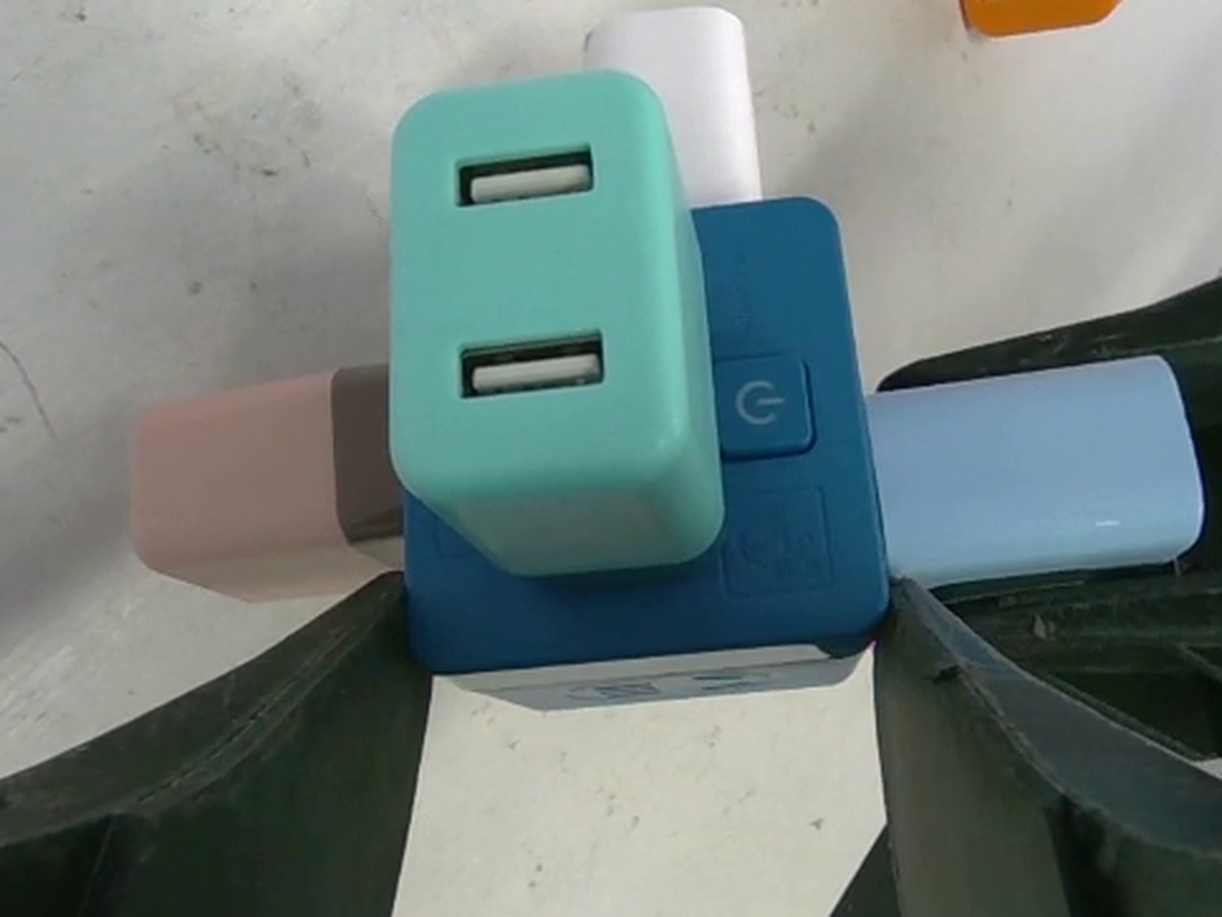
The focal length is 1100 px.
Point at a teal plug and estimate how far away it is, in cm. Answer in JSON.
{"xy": [554, 445], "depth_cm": 9.6}
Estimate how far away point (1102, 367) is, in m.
0.151
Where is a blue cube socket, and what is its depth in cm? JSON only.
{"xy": [756, 617], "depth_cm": 13.0}
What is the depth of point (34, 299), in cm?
16.6
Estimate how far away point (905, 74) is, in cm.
33.1
